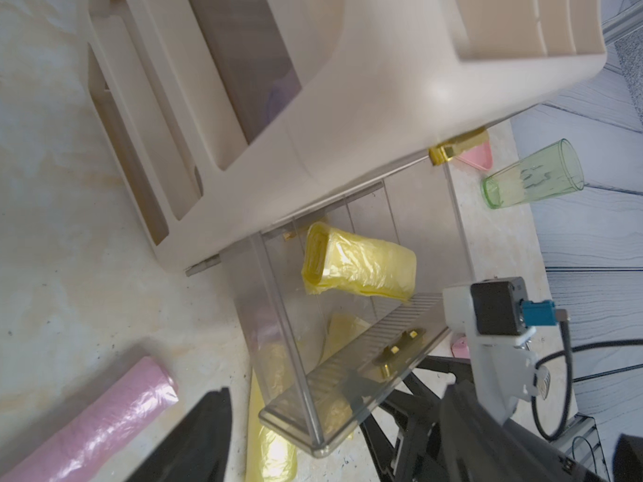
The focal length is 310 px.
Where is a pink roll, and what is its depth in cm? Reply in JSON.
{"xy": [69, 459], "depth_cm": 17.7}
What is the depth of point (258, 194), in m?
0.109
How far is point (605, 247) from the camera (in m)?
0.651
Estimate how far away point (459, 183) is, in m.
0.554
